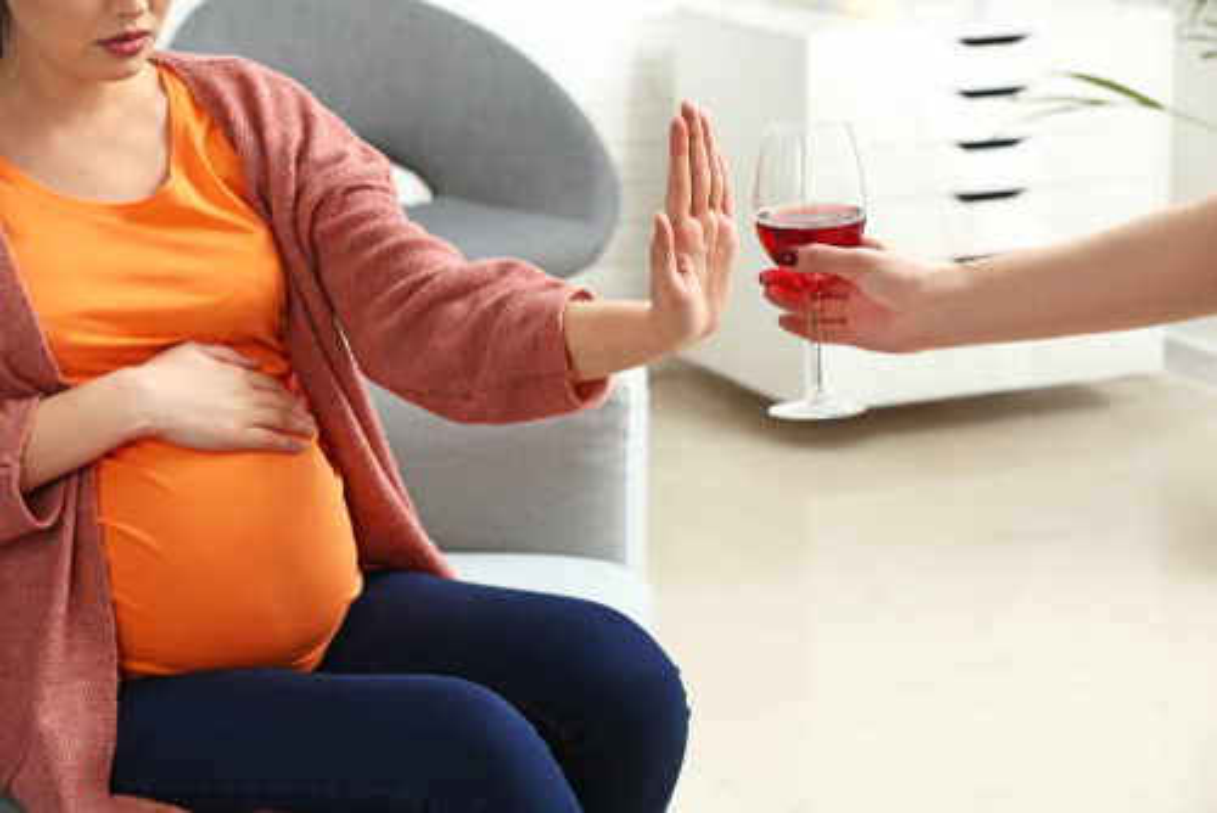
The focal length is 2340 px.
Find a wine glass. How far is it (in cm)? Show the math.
Position in the image: (809, 217)
Edges: (806, 125), (816, 419)
Apparent size = √((816 − 806)² + (419 − 125)²) = 294 px
Actual size ≈ 21.5 cm
Distance = focal length × actual size / apparent size = 2340 × 21.5 / 294 = 171.1 cm
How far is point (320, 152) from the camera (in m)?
1.854
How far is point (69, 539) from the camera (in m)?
1.708
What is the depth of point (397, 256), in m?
1.806
